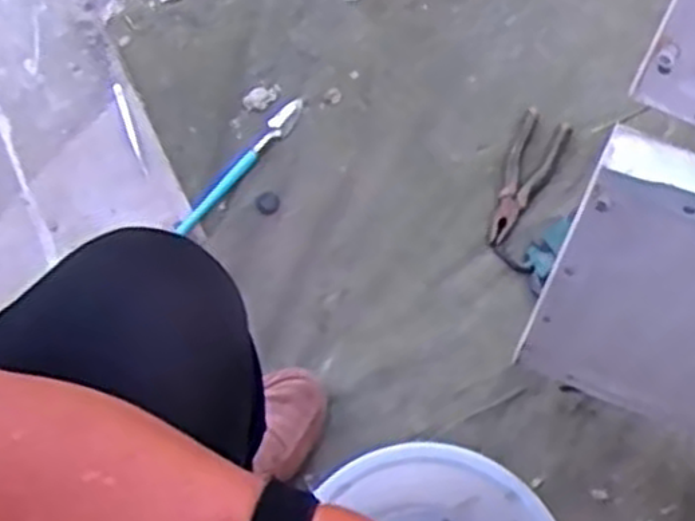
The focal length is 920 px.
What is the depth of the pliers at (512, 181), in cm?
102.2
